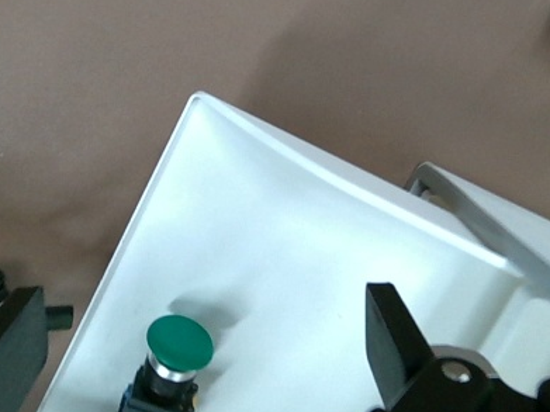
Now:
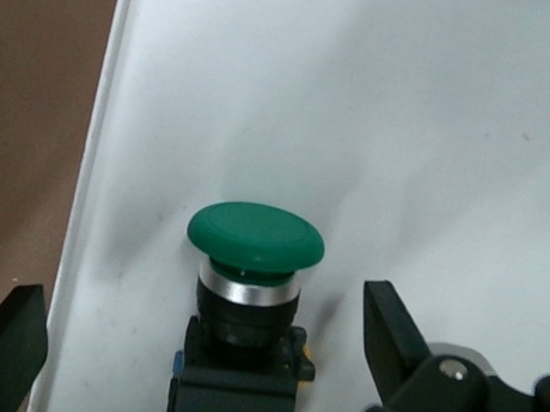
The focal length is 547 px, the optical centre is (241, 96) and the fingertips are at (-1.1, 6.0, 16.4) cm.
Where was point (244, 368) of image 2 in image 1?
[159, 405]
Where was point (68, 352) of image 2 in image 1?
[65, 379]
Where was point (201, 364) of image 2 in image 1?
[138, 398]
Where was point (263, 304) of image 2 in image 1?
[174, 380]
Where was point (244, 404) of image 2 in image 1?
out of view
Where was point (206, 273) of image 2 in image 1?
[150, 356]
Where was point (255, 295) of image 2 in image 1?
[171, 374]
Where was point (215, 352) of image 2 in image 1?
[147, 394]
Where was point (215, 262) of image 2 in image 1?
[155, 355]
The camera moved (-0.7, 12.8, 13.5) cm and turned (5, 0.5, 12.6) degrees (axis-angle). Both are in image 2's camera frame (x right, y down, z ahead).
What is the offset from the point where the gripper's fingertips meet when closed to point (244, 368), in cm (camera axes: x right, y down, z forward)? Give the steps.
Same point in image 1: (159, 405)
Lens distortion: small
With the camera's turn undone = (159, 405) rotated by (-5, -0.5, -12.6) degrees = (228, 483)
Disparity in y = 483 - 368 = 115 px
Pixels from centre = 483 - 96 = 387 px
Depth = (focal length * move down - pixels from centre * move ahead) / disparity = (547 * 12.8 - 387 * 13.5) / 115 = (7001.6 - 5224.5) / 115 = 1777.1 / 115 = 15.5 cm
Right of the camera = (x - centre x) * depth / focal length = (244 - 241) * 15.5 / 547 = 0.1 cm
Down from the camera = (y - centre y) * depth / focal length = (368 - 96) * 15.5 / 547 = 7.7 cm
From the fingertips = (right, down, depth) - fingertips = (0.1, 7.7, 15.5) - (-1.1, 6.0, 16.4) = (1.2, 1.7, -0.9) cm
If I closed now, would that point be between the fingertips? maybe
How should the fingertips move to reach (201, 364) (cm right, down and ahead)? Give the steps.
Same point in image 1: (138, 398)
Lens distortion: small
With the camera's turn undone = (138, 398) rotated by (-5, -0.5, -12.6) degrees = (205, 481)
Disparity in y = 481 - 364 = 117 px
Pixels from centre = 481 - 96 = 385 px
Depth = (focal length * move down - pixels from centre * move ahead) / disparity = (547 * 12.8 - 385 * 13.5) / 117 = (7001.6 - 5197.5) / 117 = 1804.1 / 117 = 15.4 cm
Right of the camera = (x - centre x) * depth / focal length = (201 - 241) * 15.4 / 547 = -1.1 cm
Down from the camera = (y - centre y) * depth / focal length = (364 - 96) * 15.4 / 547 = 7.5 cm
From the fingertips = (right, down, depth) - fingertips = (-1.1, 7.5, 15.4) - (-1.1, 6.0, 16.4) = (0.0, 1.5, -1.0) cm
If I closed now, would that point be between the fingertips? maybe
